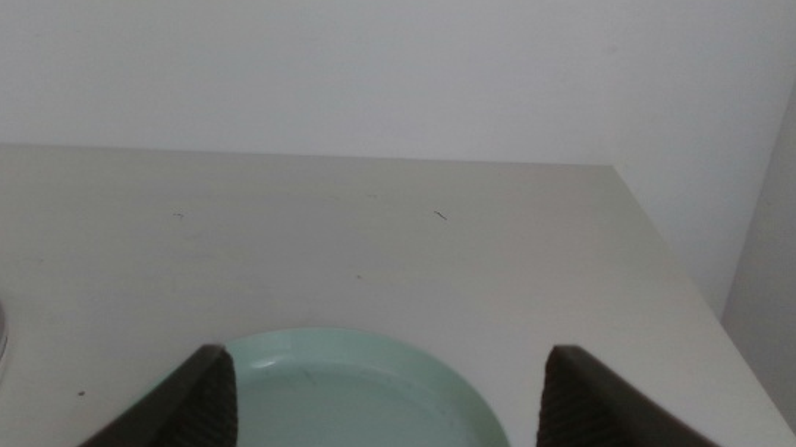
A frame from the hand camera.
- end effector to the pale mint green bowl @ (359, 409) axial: 18.4 centimeters
